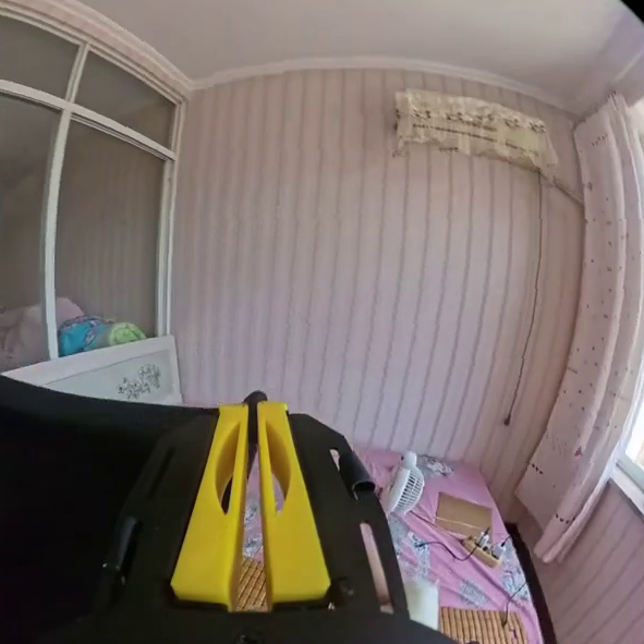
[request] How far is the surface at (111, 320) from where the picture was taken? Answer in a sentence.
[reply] As far as I can tell, the surface at (111, 320) is 2.0m from the camera.
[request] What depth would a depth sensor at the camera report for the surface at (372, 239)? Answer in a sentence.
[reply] The distance from the camera to the surface at (372, 239) is 2.1m.
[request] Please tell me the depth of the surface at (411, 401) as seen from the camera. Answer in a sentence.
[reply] Looking through the camera, the surface at (411, 401) is about 2.1m away.
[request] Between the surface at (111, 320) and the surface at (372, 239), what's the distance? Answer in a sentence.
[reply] The surface at (372, 239) lies at a distance from the surface at (111, 320) of about 2.0m.
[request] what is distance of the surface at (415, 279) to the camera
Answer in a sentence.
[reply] Looking through the camera, the surface at (415, 279) is about 2.0m away.
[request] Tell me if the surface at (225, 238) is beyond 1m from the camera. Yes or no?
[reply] Yes.
